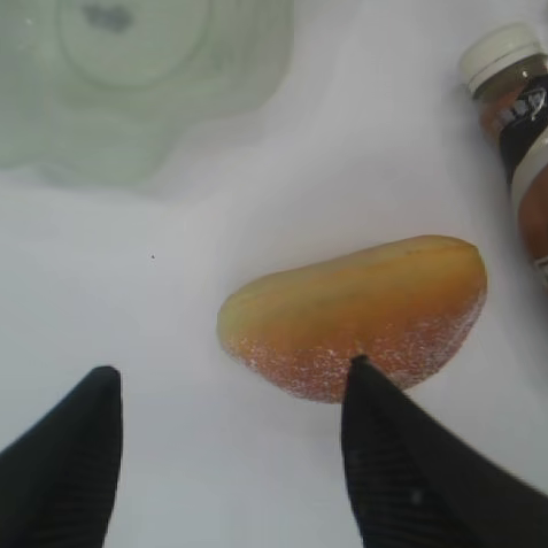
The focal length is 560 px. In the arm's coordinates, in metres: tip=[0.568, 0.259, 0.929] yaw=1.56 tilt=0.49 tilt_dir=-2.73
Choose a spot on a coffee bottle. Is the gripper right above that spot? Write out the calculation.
Coffee bottle: pixel (533, 117)
Where the gripper would land: (286, 356)
Gap right in the picture ≈ 0.098 m
Gap up in the picture ≈ 0.097 m
Picture right, in the arm's axes = (cos(yaw), sin(yaw)) = (cos(1.56), sin(1.56)) = (0.011, 1.000)
Picture up, in the arm's axes = (-sin(yaw), cos(yaw)) = (-1.000, 0.011)
Move = gap right × picture right + gap up × picture up = 0.098 × (0.011, 1.000) + 0.097 × (-1.000, 0.011) = (-0.096, 0.099) m
New position = tip + move = (0.568, 0.259) + (-0.096, 0.099) = (0.472, 0.358) m
Distance to move = √((-0.096)² + 0.099²) = 0.138 m
Lined up (within 0.02 m)? 0.138 ≥ 0.02, so no
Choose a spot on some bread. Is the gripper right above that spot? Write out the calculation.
Bread: pixel (400, 303)
Where the gripper would land: (286, 356)
Gap right in the picture ≈ 0.044 m
Gap up in the picture ≈ 0.021 m
Picture right, in the arm's axes = (cos(yaw), sin(yaw)) = (cos(1.56), sin(1.56)) = (0.011, 1.000)
Picture up, in the arm's axes = (-sin(yaw), cos(yaw)) = (-1.000, 0.011)
Move = gap right × picture right + gap up × picture up = 0.044 × (0.011, 1.000) + 0.021 × (-1.000, 0.011) = (-0.021, 0.044) m
New position = tip + move = (0.568, 0.259) + (-0.021, 0.044) = (0.547, 0.303) m
Distance to move = √((-0.021)² + 0.044²) = 0.049 m
Lined up (within 0.02 m)? 0.049 ≥ 0.02, so no
